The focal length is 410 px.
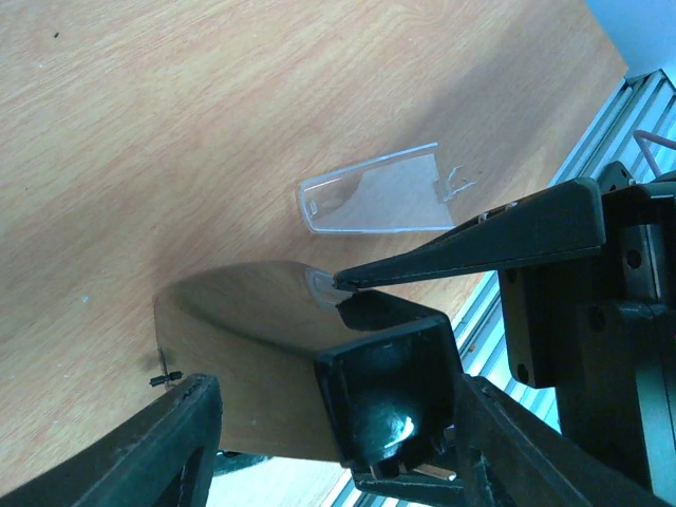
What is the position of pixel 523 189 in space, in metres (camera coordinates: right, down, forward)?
(0.191, -0.061, 0.415)

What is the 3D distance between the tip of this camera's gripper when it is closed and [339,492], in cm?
23.1

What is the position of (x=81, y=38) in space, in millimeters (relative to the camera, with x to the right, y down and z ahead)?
(-165, -138, 267)

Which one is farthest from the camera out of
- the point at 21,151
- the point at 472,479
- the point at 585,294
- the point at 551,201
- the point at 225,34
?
the point at 225,34

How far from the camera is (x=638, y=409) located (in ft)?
0.36

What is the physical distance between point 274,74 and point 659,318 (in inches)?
11.57

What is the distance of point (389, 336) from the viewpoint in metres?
0.10

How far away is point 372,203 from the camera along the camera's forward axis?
337 millimetres

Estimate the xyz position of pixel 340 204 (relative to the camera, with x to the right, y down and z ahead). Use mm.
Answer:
(5, -36, 324)

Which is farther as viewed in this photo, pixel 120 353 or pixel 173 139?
pixel 173 139

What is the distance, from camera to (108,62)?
27.1 cm

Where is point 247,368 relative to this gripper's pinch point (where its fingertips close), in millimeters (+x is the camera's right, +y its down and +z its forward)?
(-26, 0, 25)

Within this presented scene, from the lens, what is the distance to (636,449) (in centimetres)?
11.1

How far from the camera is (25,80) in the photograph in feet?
0.82

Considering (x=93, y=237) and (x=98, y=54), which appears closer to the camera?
(x=93, y=237)

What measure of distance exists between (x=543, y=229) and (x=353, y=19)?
32.1cm

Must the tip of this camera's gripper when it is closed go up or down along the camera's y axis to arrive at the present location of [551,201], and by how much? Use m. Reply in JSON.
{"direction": "up", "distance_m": 0.048}

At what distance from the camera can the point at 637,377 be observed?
0.11 metres

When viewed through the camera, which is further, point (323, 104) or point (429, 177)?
point (429, 177)

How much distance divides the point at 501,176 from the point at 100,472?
0.41m

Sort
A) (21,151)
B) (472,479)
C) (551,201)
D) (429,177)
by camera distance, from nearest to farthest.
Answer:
(472,479)
(551,201)
(21,151)
(429,177)

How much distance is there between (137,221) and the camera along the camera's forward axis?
26.1 centimetres

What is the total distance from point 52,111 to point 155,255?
107 mm

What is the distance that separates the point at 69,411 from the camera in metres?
0.23

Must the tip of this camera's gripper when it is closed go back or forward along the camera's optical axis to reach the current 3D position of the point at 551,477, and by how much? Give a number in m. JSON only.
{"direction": "back", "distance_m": 0.041}

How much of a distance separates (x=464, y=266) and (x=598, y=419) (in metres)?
0.06

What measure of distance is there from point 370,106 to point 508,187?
16.3cm
